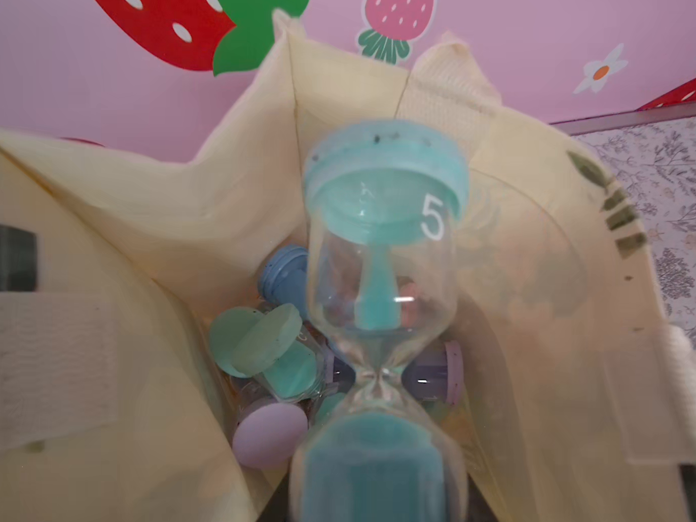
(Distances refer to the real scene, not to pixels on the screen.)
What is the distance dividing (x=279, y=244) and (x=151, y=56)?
0.220m

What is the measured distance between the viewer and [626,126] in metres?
0.436

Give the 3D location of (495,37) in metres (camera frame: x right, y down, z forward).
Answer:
(0.152, -0.213, 0.343)

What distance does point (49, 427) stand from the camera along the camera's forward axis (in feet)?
0.333

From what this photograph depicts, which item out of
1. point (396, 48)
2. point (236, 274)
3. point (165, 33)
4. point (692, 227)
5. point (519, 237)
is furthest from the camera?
point (692, 227)

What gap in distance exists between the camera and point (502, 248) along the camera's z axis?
0.562 feet

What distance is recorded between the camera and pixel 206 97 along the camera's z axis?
13.93 inches

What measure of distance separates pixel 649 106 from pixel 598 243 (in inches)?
20.76

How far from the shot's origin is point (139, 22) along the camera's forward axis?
29.4 cm

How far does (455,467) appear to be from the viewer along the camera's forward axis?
0.220 feet

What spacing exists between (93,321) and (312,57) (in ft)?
0.375

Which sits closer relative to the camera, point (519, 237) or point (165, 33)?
point (519, 237)

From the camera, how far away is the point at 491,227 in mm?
169

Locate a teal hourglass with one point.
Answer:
[383, 289]

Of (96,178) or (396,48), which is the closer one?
(96,178)

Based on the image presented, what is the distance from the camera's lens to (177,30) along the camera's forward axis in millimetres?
303

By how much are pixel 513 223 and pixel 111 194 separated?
0.163 m

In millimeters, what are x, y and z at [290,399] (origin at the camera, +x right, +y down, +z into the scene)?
(-32, 76, 199)
